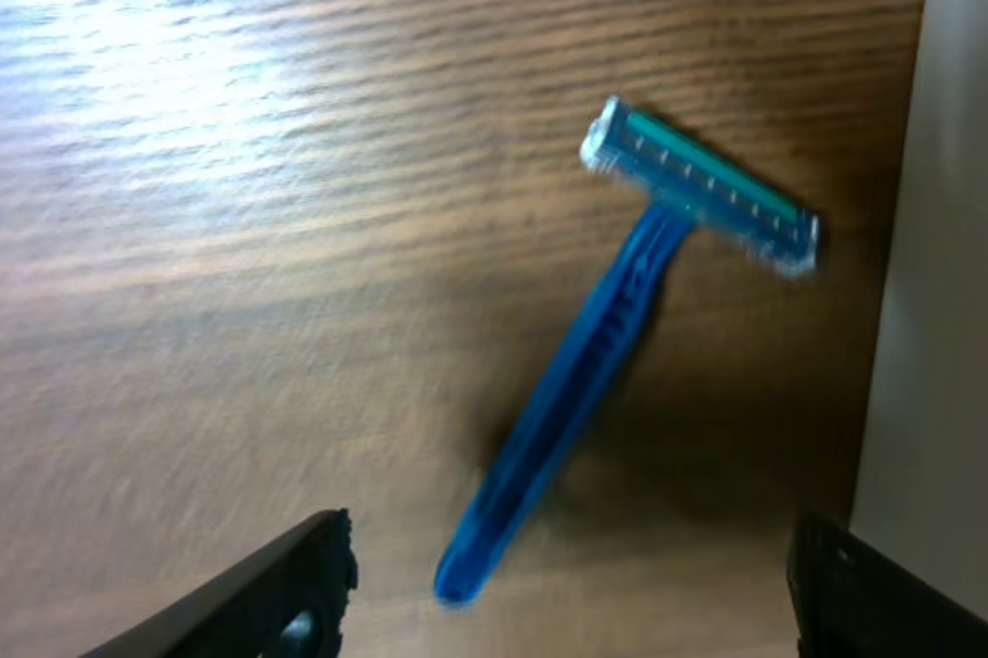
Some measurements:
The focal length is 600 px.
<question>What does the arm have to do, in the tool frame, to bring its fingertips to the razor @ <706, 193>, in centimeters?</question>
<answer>2.5 centimeters to the right; 4.6 centimeters up; 4.0 centimeters forward</answer>
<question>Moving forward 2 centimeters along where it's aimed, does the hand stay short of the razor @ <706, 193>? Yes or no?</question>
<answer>Yes</answer>
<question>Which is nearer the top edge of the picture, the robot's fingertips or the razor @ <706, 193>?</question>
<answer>The razor @ <706, 193></answer>
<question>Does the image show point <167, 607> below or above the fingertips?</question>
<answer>Below</answer>
